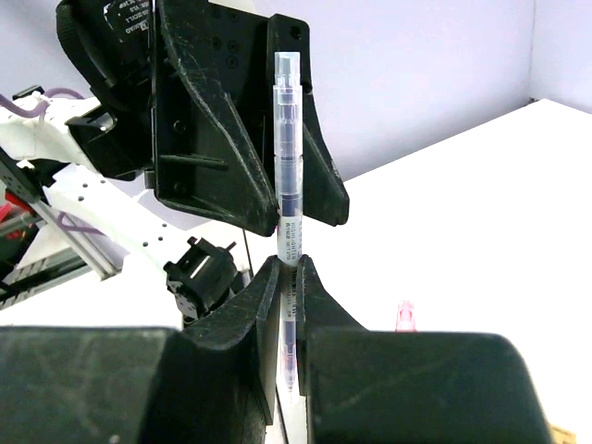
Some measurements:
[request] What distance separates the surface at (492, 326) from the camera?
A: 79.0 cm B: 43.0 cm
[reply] B
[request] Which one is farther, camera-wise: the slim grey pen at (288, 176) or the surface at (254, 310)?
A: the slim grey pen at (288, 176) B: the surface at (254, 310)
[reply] A
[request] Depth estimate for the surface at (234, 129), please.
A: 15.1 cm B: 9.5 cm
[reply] A
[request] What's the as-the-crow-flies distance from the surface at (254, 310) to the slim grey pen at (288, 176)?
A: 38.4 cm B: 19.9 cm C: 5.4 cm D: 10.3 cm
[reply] C
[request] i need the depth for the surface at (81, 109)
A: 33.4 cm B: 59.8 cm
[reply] A
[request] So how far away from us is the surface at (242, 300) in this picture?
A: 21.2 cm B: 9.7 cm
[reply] B
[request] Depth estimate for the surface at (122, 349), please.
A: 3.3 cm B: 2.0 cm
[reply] A
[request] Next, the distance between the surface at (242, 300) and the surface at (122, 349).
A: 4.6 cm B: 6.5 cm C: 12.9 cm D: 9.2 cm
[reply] B
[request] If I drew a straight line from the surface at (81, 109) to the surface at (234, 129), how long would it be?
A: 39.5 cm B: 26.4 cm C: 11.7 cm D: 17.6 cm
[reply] B
